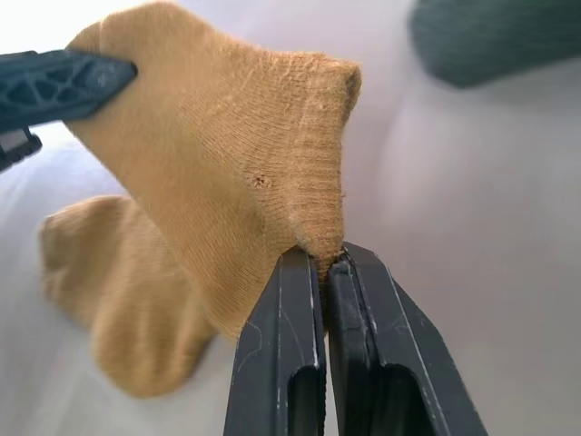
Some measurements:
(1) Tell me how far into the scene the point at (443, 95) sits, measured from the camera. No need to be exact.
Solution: 6 inches
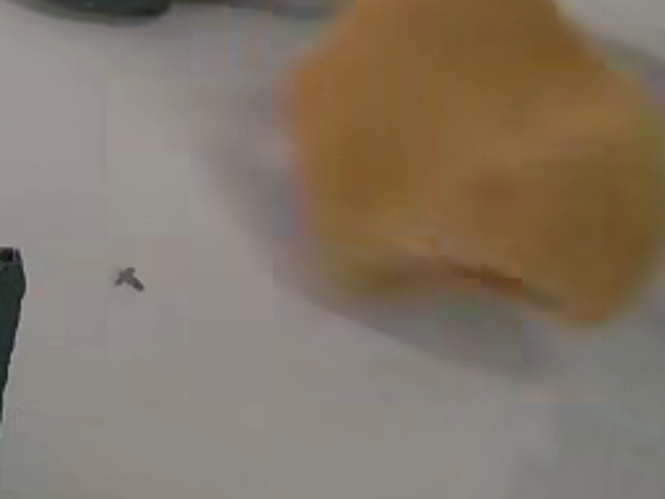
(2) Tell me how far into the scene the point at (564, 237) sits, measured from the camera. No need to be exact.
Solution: 11 inches
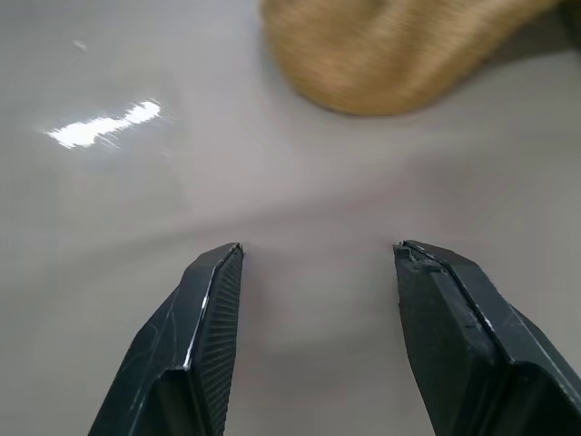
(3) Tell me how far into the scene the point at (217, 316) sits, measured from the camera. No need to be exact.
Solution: 3 inches
